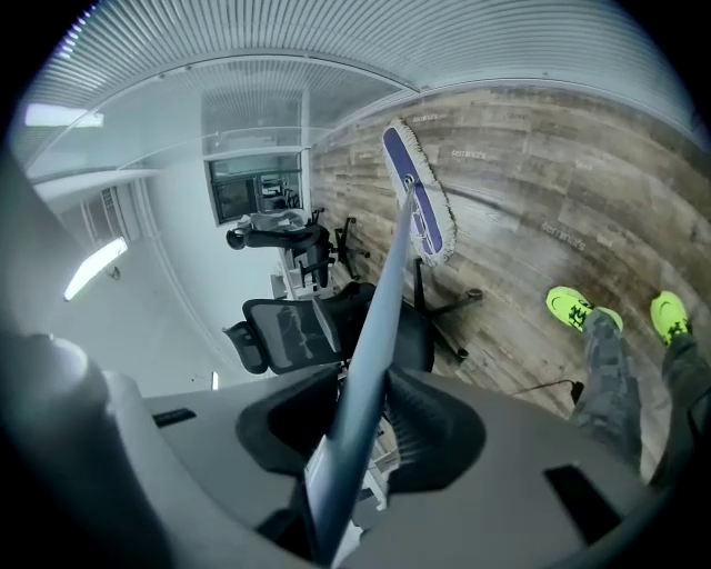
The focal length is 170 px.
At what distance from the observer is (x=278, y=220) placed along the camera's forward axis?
92.46 inches

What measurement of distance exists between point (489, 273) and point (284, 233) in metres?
1.613

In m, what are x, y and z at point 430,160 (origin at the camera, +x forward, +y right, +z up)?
(0.802, 0.420, 0.733)

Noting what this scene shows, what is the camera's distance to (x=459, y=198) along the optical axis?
29.05 inches

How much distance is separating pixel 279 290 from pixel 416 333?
10.210 feet

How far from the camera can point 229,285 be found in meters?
3.171

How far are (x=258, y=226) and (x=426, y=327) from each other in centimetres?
251.7

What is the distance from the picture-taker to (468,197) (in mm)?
695

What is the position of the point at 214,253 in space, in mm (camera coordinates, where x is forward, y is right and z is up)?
(2782, -2935, 654)

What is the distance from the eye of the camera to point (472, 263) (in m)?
0.782

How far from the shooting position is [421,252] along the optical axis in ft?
3.529

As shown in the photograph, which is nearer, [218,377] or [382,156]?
[382,156]

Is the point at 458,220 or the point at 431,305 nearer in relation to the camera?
the point at 458,220

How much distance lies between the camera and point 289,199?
3.531 meters

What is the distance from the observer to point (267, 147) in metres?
2.258

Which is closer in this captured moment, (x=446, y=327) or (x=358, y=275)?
(x=446, y=327)

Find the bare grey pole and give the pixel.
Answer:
(384, 299)

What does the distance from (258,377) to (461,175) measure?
598.9cm
